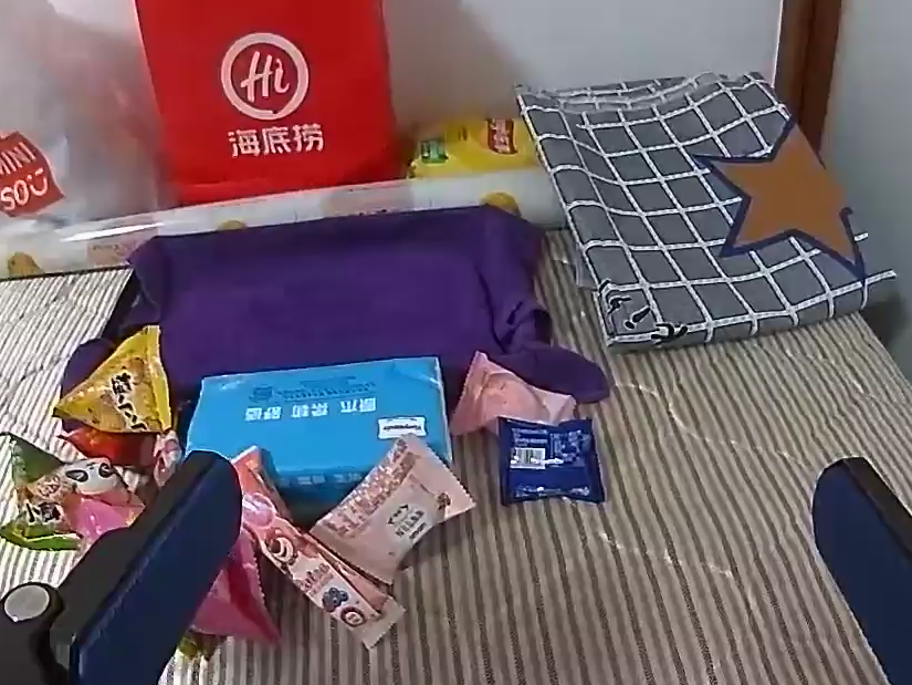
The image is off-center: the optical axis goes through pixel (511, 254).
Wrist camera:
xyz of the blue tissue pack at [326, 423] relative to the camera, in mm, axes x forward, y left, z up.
[362, 113, -88]

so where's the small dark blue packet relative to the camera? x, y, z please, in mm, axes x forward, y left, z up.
[388, -8, -113]

